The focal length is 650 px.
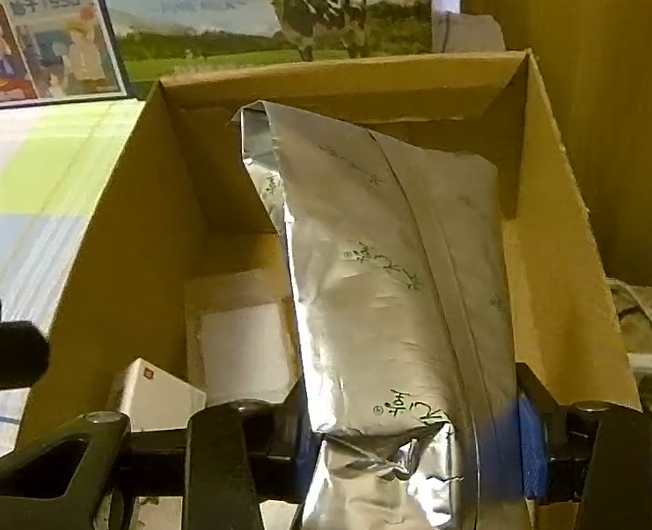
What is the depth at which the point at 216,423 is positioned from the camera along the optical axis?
3.79 inches

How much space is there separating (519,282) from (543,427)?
0.306 meters

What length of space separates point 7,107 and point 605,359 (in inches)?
23.96

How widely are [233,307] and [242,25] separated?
9.44 inches

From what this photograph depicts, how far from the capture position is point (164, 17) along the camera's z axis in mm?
511

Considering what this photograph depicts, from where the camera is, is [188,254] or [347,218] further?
[188,254]

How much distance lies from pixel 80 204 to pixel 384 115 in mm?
270

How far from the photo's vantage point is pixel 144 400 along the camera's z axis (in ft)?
0.901

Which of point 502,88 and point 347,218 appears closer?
point 347,218

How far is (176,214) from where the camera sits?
38.3cm

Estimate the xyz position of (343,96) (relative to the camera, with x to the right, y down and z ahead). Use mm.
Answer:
(9, -92, 355)

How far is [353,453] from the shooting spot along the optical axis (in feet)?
0.316

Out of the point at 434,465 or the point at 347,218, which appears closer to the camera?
the point at 434,465

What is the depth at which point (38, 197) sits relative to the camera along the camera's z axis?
51.3cm

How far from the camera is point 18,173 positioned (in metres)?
0.539

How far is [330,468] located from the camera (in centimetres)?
9.6

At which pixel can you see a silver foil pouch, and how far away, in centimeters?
[392,278], 11.5 centimeters

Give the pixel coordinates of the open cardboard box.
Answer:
[559,226]

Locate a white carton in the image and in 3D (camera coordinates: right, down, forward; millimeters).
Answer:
(154, 388), at (-76, 54, 281)

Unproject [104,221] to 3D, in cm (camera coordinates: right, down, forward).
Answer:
(-10.4, -1.9, 29.6)
